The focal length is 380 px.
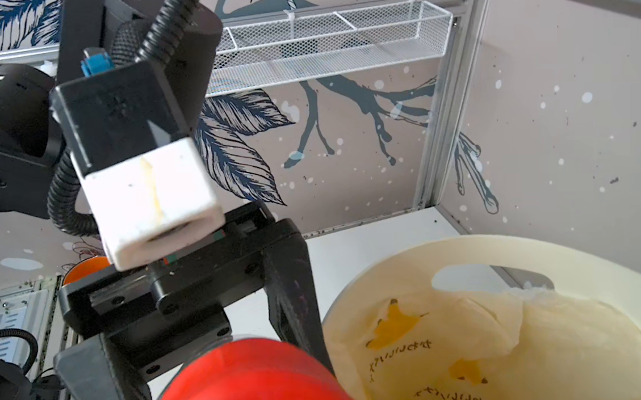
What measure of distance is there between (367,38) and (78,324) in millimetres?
565

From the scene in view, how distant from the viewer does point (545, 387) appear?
332 millimetres

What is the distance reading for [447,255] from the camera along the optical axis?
1.034 ft

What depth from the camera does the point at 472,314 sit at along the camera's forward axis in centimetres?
34.2

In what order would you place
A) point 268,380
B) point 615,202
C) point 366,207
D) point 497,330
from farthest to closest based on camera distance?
1. point 366,207
2. point 615,202
3. point 497,330
4. point 268,380

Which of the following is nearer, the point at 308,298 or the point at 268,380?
the point at 268,380

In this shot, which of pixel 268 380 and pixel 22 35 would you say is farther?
pixel 22 35

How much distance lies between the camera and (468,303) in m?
0.340

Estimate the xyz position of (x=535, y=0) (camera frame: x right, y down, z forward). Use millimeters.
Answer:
(289, -253, 603)

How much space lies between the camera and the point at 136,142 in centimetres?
9.6

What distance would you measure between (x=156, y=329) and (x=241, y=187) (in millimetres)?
568

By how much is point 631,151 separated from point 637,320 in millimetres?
307

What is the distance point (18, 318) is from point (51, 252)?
120 millimetres

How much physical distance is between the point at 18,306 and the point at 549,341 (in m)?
0.780

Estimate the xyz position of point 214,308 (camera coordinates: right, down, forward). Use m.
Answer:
(-0.051, 0.049, 0.175)

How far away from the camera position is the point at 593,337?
31.3 centimetres

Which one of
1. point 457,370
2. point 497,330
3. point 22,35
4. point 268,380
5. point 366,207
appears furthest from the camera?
point 366,207

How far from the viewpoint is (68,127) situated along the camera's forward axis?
93mm

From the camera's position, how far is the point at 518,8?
628 mm

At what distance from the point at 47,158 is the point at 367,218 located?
2.420ft

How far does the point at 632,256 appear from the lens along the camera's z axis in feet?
1.767

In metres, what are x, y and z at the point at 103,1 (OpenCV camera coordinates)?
(-0.096, -0.080, 0.163)

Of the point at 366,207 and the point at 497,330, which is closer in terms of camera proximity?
the point at 497,330
